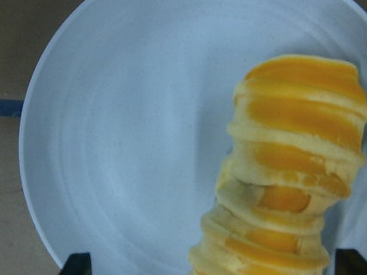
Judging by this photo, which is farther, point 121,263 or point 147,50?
point 121,263

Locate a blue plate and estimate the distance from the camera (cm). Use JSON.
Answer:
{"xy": [129, 132], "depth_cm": 22.5}

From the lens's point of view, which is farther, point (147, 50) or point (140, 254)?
point (140, 254)

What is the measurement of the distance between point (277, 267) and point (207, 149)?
79 millimetres

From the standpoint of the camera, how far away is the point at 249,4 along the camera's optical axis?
0.657ft

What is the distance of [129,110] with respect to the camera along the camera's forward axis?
222mm

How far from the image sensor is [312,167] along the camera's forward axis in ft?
0.553

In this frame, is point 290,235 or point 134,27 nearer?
point 290,235

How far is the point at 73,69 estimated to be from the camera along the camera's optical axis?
0.674ft

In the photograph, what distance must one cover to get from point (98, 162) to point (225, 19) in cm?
10.7

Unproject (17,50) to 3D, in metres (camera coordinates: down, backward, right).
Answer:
(-0.050, -0.225, -0.095)

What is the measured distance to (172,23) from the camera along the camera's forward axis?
20.7 cm

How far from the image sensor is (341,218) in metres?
0.216

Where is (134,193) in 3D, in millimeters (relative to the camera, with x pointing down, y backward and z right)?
(32, -231, -28)

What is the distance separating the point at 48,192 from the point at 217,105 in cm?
10.5

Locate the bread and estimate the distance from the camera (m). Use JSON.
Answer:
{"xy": [295, 168], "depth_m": 0.168}

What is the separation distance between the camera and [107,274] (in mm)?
232

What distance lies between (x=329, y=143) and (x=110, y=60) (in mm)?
117

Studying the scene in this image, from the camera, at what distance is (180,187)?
22.8cm
